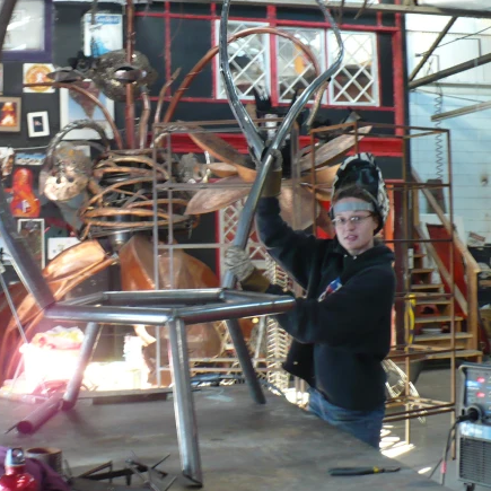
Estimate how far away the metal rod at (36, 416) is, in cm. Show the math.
Edges: (17, 432), (63, 397)
Physical span: about 16.4 cm
Span in the image = sqrt((63 - 17)^2 + (432 - 397)^2) = 58 px
Focal length: about 700 px
Distance from the camera = focal length * physical span / span in the image = 700 * 16.4 / 58 = 197.9 cm
